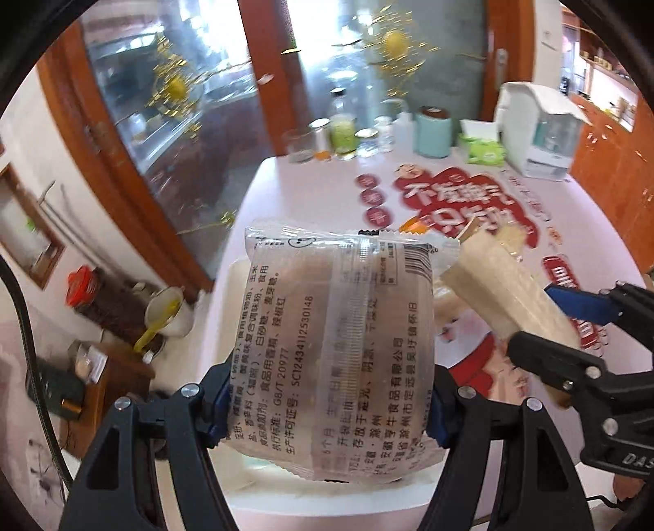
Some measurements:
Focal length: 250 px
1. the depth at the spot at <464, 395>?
Maybe 0.072m.
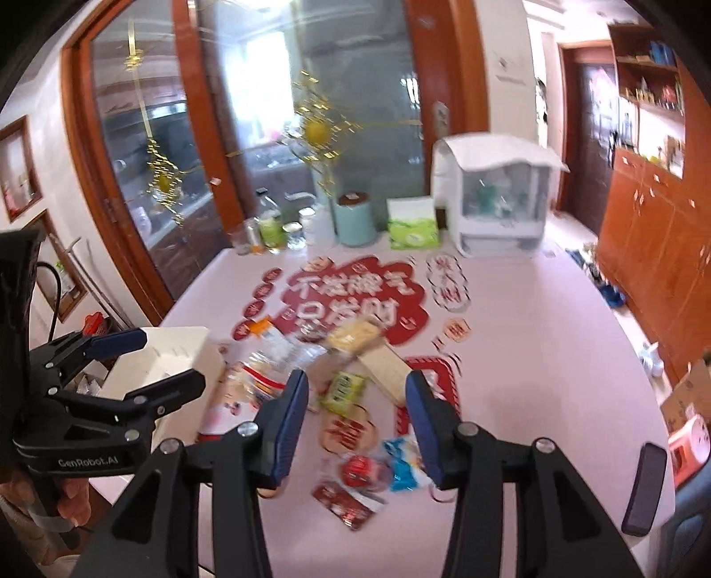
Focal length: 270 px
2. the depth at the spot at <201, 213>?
Maybe 0.858m.
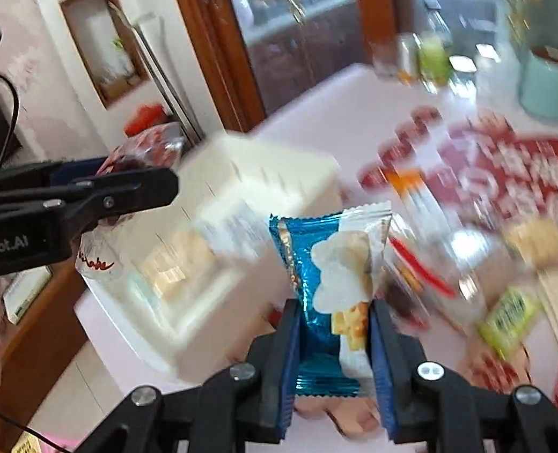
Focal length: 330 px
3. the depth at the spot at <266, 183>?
Maybe 0.526m.
